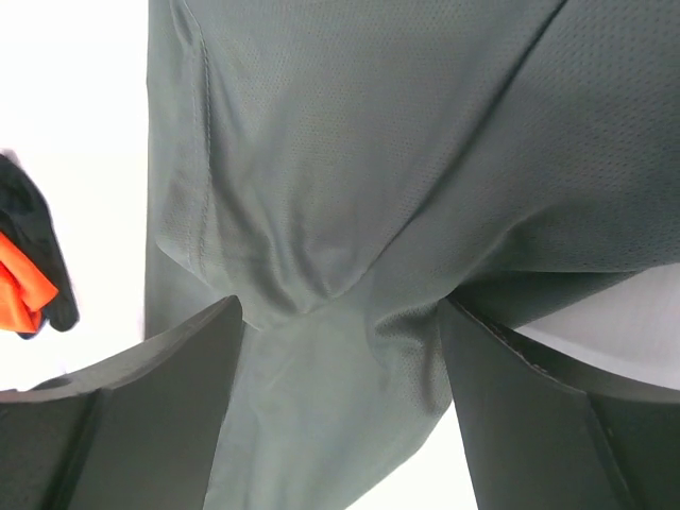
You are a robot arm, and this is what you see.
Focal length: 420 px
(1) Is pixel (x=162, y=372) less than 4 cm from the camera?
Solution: No
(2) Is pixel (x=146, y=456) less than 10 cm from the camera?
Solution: Yes
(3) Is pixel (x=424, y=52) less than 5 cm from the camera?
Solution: No
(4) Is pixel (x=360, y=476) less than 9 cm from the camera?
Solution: No
